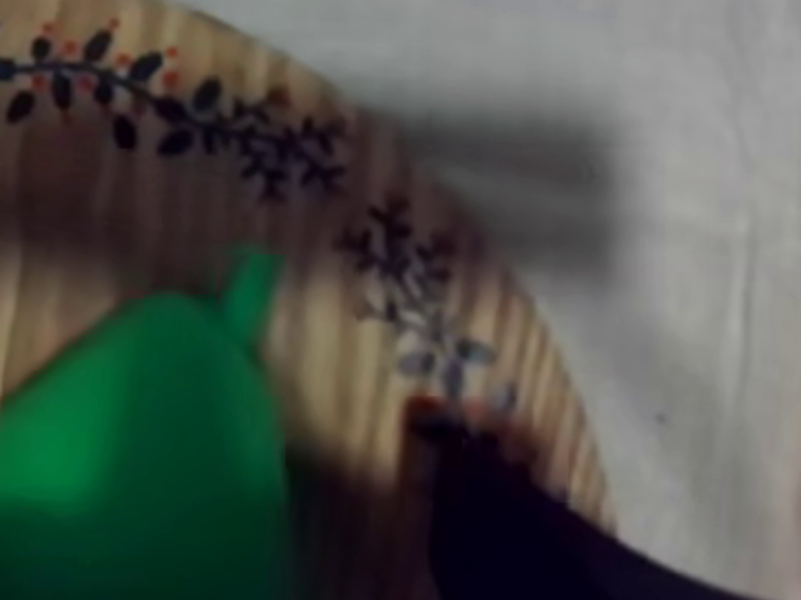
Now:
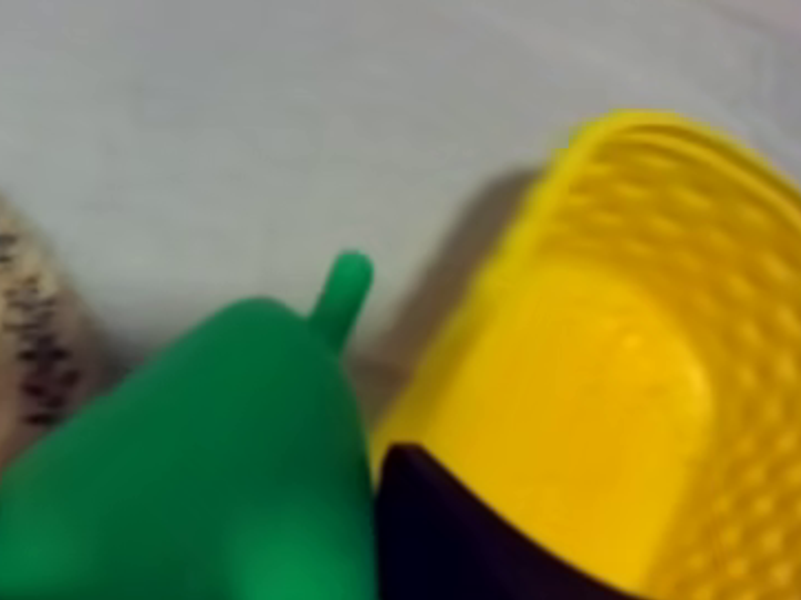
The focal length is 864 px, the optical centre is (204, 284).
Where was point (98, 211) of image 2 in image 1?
[453, 59]
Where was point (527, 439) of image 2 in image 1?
out of view
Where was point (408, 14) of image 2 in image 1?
out of view
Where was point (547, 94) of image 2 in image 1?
out of view
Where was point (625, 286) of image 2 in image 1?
out of view
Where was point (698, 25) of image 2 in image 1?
out of view
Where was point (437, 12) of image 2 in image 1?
out of view
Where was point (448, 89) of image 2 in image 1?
out of view
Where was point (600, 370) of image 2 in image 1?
out of view
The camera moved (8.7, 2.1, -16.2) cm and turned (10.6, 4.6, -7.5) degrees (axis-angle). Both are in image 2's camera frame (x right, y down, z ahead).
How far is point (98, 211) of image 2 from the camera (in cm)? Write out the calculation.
In image 1: (453, 59)
Lens distortion: too large to triangulate
Depth ≈ 35.1 cm
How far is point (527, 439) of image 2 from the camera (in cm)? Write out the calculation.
In image 1: out of view, so can't triangulate
Depth ≈ 33.1 cm
